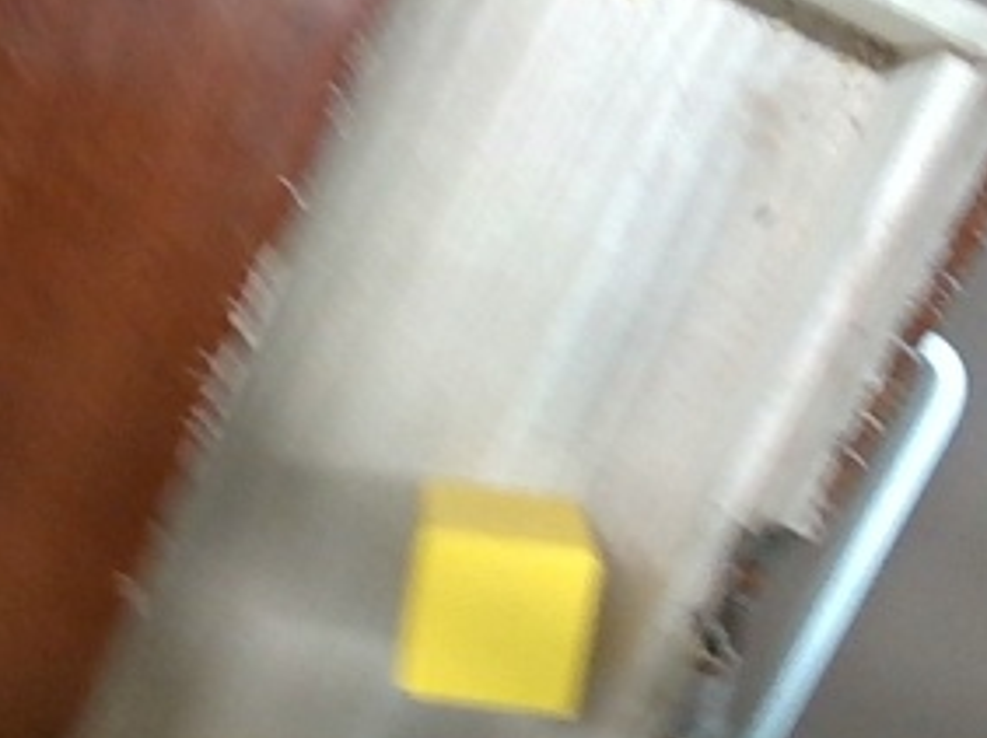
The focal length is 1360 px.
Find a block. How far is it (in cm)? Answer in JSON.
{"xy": [509, 571], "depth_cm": 36.9}
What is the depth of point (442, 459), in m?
0.415
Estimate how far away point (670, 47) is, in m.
0.393
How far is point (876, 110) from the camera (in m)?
0.391
